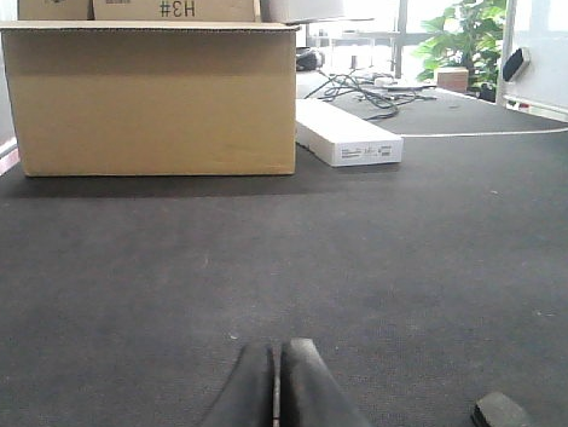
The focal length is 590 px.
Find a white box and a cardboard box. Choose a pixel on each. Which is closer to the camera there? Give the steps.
White box: at (340, 137), depth ≈ 111.2 cm
Cardboard box: at (114, 98), depth ≈ 95.8 cm
Depths: 95.8 < 111.2
Closer: cardboard box
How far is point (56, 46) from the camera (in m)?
0.924
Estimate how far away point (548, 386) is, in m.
0.443
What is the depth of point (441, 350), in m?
0.489
